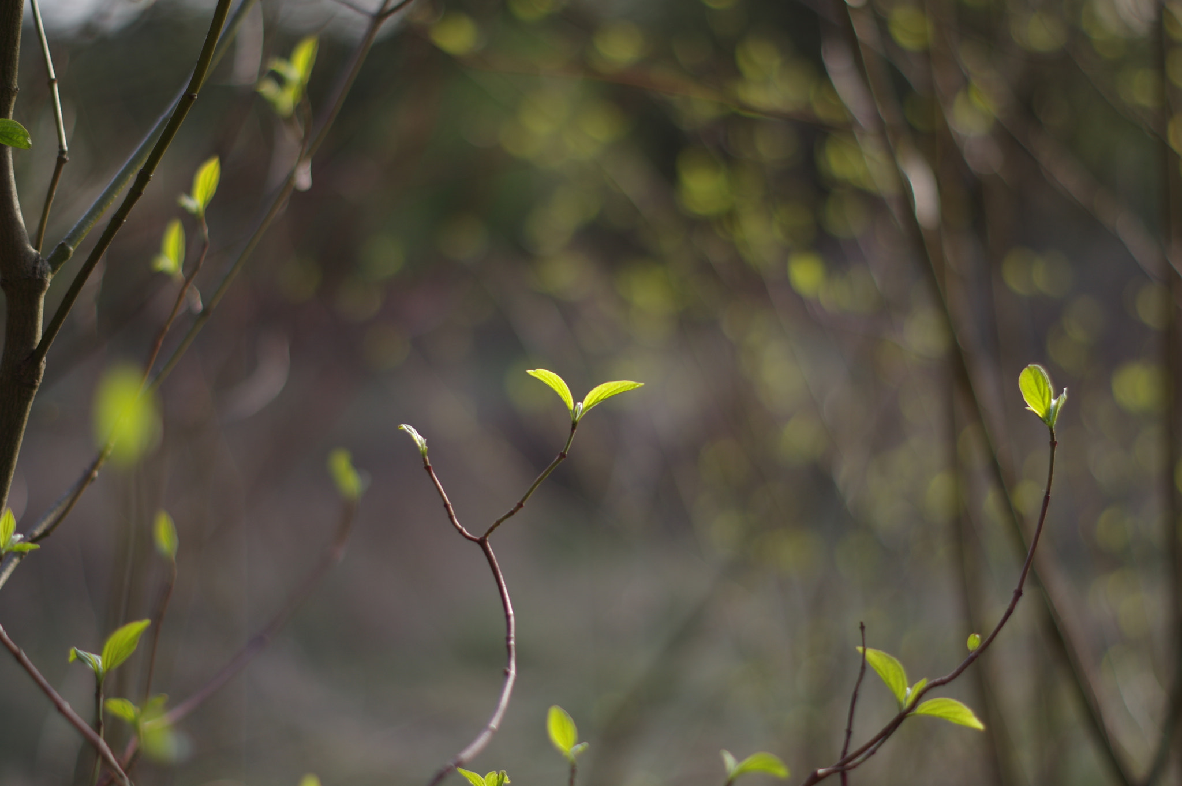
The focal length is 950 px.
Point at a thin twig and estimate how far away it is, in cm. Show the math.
Location: (537, 481)
Edge pixels: (486, 536), (578, 422)
Size in pixels = √((578 - 486)² + (536 - 422)²) = 146 px
True size ≈ 4.8 cm
Depth = focal length · true size / size in pixels = 950 · 4.8 / 146 = 31.2 cm
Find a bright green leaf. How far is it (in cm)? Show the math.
Location: (126, 414)
Edge pixels: (118, 365), (131, 462)
Size in pixels = √((131 - 118)² + (462 - 365)²) = 98 px
True size ≈ 3.6 cm
Depth = focal length · true size / size in pixels = 950 · 3.6 / 98 = 34.9 cm
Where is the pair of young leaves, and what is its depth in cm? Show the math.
Location: (912, 692)
Edge pixels: (858, 651), (983, 728)
Size in pixels = √((983 - 858)² + (728 - 651)²) = 147 px
True size ≈ 5.0 cm
Depth = focal length · true size / size in pixels = 950 · 5.0 / 147 = 32.3 cm
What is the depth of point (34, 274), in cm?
29.3
